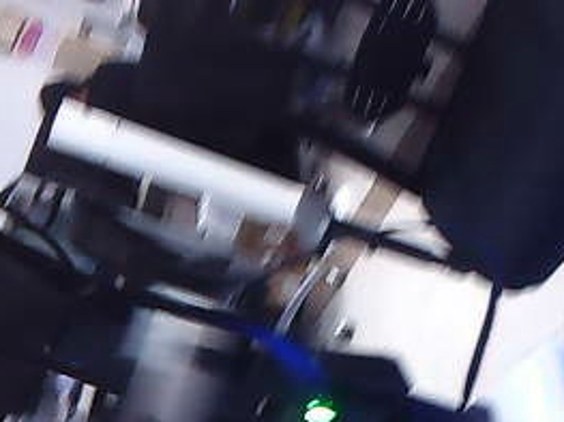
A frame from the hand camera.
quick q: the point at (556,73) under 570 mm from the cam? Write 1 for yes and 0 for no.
0

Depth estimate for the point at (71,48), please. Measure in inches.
About 177.0 in

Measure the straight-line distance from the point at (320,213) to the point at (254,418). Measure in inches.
About 39.0 in

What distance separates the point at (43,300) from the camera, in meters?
About 0.503 m

